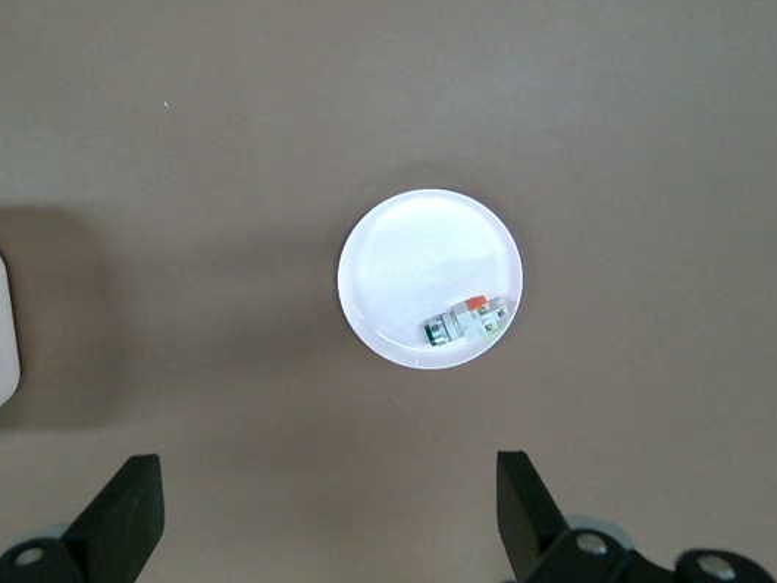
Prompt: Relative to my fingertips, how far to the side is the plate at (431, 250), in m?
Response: Right by 0.079 meters.

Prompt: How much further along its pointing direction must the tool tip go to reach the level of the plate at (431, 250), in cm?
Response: 41.9 centimeters.

